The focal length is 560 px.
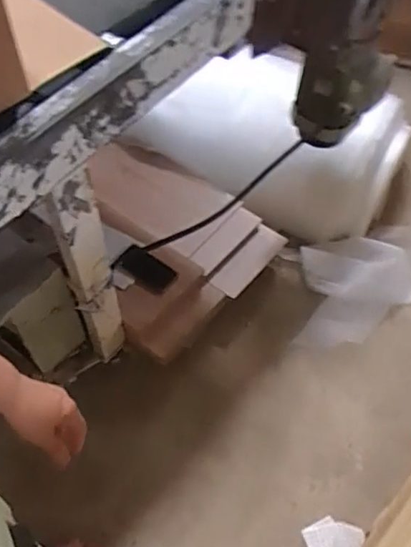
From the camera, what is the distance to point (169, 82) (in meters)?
1.01

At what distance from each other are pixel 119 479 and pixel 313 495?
0.47m

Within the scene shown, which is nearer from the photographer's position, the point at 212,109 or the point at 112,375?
the point at 112,375

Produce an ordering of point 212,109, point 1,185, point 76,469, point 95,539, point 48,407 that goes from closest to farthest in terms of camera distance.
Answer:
point 48,407, point 1,185, point 95,539, point 76,469, point 212,109

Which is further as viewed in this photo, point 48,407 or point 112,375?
point 112,375

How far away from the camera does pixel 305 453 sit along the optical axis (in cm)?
135.8

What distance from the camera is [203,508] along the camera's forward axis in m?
1.27

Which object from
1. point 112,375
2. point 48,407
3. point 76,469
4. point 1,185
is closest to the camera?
point 48,407

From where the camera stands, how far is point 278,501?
1.28 metres

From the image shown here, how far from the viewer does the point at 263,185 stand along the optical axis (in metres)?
1.80

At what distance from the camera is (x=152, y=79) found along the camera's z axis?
3.153ft

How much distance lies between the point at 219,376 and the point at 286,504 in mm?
375

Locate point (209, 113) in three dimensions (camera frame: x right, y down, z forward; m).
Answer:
(0.010, -0.461, 1.718)

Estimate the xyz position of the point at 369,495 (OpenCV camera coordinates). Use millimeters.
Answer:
(387, 525, 1268)

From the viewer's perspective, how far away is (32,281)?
3.632 ft

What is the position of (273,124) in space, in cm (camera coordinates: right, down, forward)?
(19.6, -42.6, 171.3)

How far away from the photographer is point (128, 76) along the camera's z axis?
3.039 ft

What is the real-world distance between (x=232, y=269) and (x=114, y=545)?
29.48 inches

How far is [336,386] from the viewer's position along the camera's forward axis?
1.45 meters

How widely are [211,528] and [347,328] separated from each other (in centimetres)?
65.1

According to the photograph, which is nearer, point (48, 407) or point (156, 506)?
point (48, 407)

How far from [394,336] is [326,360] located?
0.20m

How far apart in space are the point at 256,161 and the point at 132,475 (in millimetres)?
974
